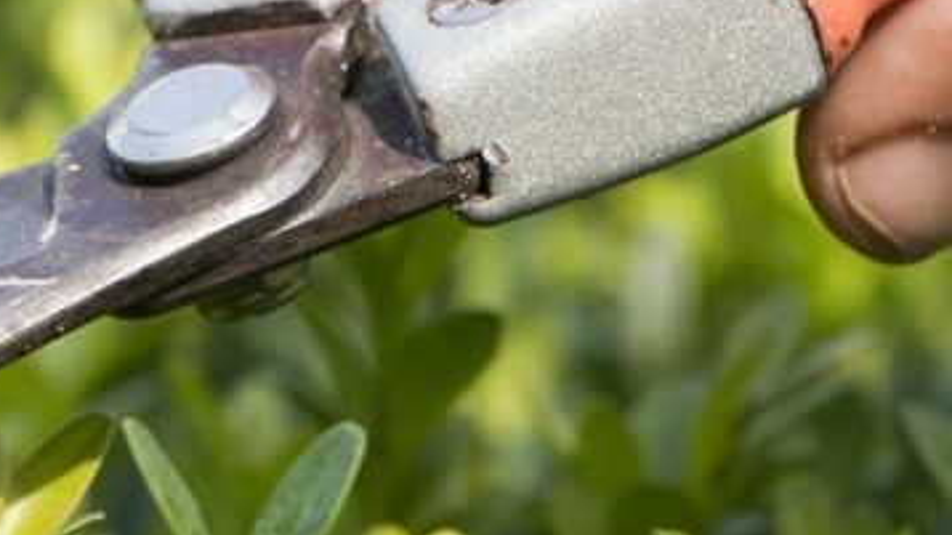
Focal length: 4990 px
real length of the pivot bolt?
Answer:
~1.5 cm.
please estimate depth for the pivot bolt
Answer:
~43.2 cm.
